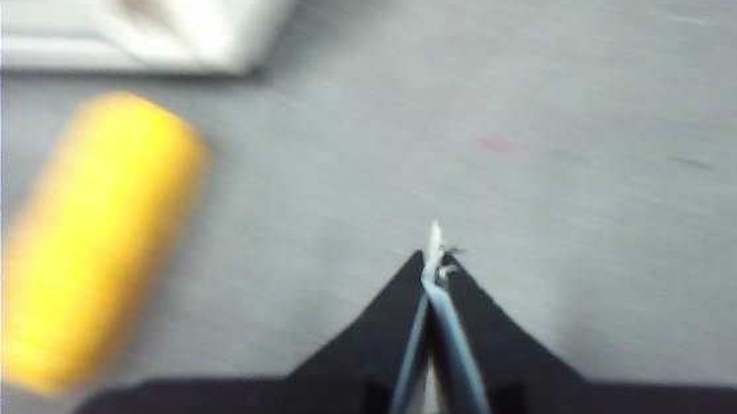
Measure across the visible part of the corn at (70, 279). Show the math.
Real span ≈ 12.5 cm
Endpoints: (14, 384), (164, 108)
Span in the image = sqrt((164 - 14)^2 + (384 - 108)^2) = 314 px
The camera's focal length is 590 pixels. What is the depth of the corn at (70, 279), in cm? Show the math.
Distance = focal length * real span / span in the image = 590 * 12.5 / 314 = 23.5 cm
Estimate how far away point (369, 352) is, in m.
0.085
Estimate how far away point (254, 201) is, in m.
0.277
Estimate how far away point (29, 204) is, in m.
0.288
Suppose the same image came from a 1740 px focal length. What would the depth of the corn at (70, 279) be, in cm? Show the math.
Distance = focal length * real span / span in the image = 1740 * 12.5 / 314 = 69.3 cm
